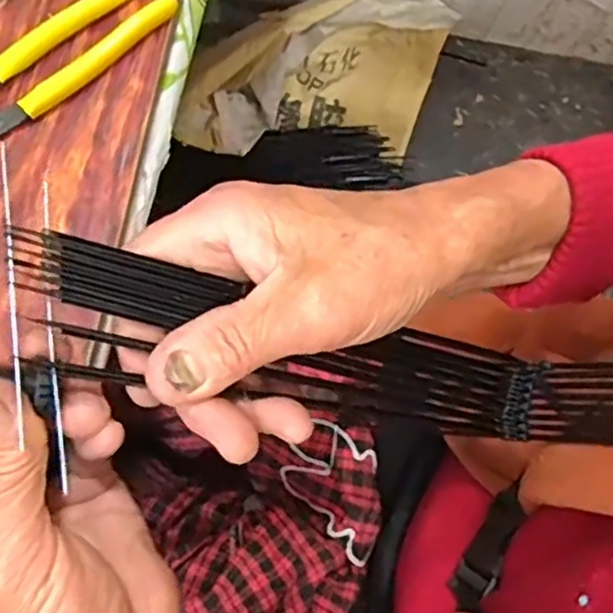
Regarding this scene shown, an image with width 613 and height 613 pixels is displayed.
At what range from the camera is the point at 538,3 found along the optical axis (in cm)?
111.8

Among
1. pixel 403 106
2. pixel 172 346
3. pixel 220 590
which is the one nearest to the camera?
pixel 172 346

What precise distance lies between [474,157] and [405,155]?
0.129m

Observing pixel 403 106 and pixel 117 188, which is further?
pixel 403 106

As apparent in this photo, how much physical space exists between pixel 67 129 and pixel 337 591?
1.190ft

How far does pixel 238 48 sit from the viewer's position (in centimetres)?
100.6

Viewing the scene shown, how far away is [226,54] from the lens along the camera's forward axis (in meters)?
1.015

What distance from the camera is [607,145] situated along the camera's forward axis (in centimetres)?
28.4

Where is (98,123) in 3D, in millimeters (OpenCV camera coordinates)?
(-119, -105, 386)

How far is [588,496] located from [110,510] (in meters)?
0.180

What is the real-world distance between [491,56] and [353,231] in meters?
1.160

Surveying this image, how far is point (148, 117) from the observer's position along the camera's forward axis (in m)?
0.396

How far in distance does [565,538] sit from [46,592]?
0.204 m

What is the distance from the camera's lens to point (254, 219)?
22.6cm

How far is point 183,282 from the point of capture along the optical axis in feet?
0.773

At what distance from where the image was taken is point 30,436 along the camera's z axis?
0.208 meters

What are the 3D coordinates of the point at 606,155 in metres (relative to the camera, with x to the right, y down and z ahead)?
(0.120, -0.061, 0.277)

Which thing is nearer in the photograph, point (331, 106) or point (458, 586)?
point (458, 586)

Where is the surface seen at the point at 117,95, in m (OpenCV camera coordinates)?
(-0.109, -0.121, 0.388)

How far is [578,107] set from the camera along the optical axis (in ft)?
3.999

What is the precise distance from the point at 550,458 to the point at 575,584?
54 millimetres

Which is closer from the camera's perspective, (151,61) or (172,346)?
(172,346)

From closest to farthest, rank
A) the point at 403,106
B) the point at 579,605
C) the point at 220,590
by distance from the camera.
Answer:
the point at 579,605 < the point at 220,590 < the point at 403,106
